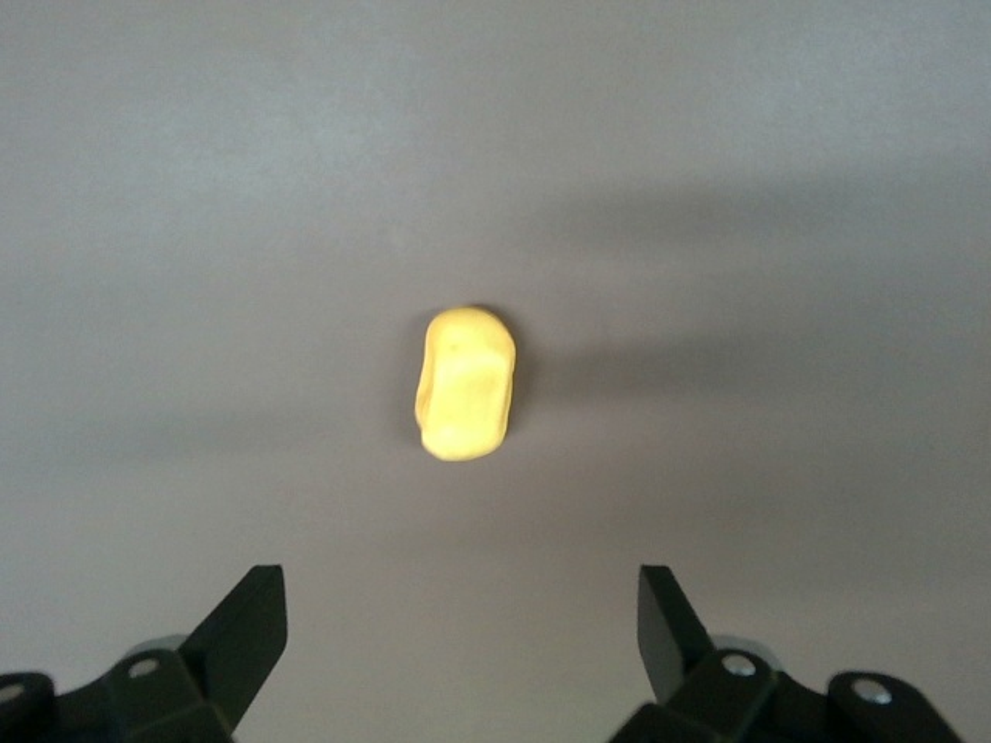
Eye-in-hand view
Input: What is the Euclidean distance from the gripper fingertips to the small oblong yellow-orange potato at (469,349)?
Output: 7.9 inches.
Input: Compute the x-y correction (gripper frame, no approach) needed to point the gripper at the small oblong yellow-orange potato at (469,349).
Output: Left 0.3 inches / up 2.5 inches.
